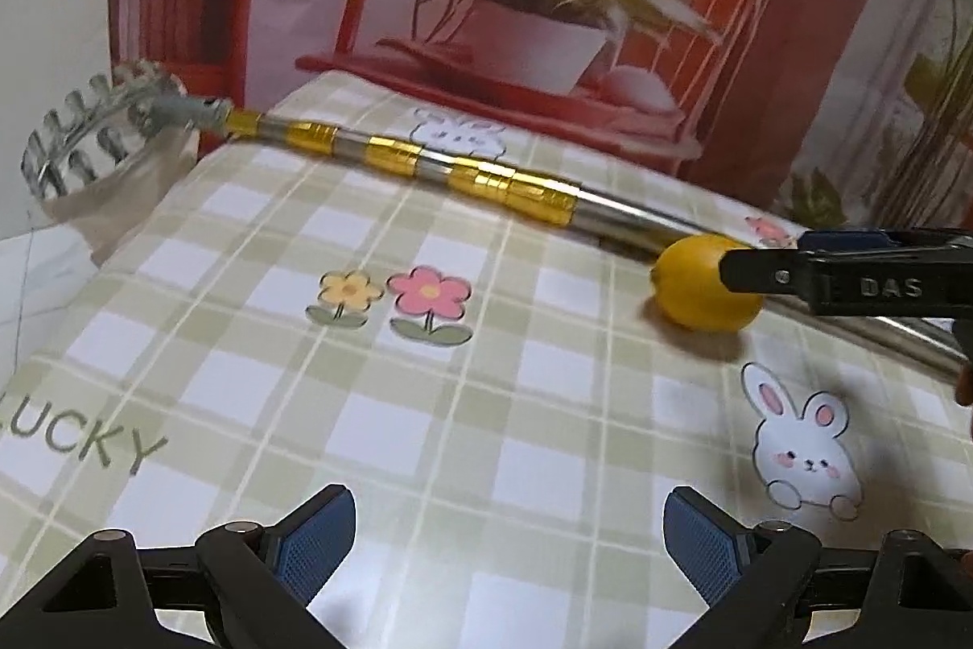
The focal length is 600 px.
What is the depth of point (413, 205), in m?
0.35
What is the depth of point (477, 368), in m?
0.27
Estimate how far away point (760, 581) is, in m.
0.08
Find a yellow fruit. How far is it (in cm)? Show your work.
Location: (690, 293)
Edge pixels: (698, 235), (714, 331)
Apparent size = √((714 − 698)² + (331 − 235)²) = 97 px
Actual size ≈ 5.1 cm
Depth = focal length × actual size ÷ apparent size = 600 × 5.1 ÷ 97 = 31.5 cm
